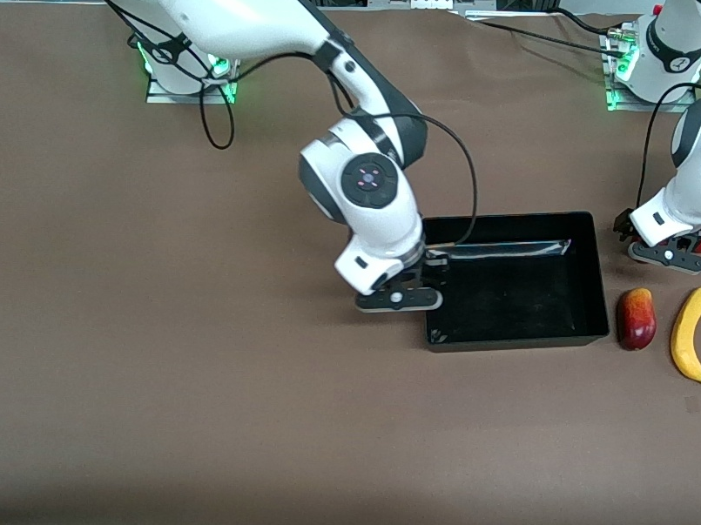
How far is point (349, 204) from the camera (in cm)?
65.5
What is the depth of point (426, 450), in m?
1.019
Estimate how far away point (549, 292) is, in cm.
110.9
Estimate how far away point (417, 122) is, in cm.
72.3
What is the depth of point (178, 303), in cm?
110.8
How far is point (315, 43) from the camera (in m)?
0.697
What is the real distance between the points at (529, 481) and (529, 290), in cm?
35.7
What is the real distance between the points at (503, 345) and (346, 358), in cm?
30.1
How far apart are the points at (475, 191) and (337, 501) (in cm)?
66.4
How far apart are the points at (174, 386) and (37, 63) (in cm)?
84.1
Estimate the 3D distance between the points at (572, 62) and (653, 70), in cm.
18.0
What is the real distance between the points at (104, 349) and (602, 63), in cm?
121.5
